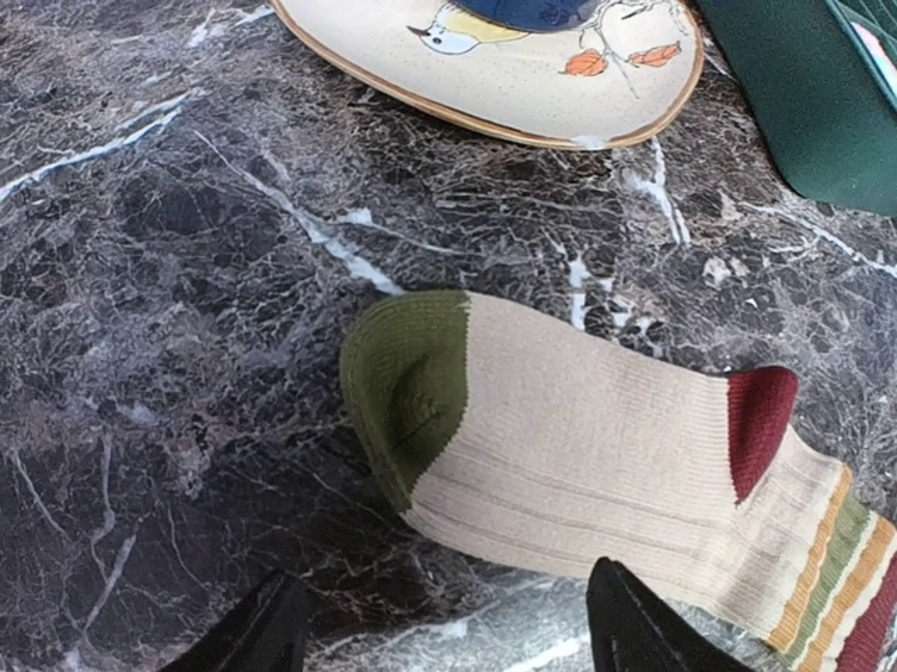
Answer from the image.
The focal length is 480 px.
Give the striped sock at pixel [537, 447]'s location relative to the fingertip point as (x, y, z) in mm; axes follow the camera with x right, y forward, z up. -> (30, 59, 17)
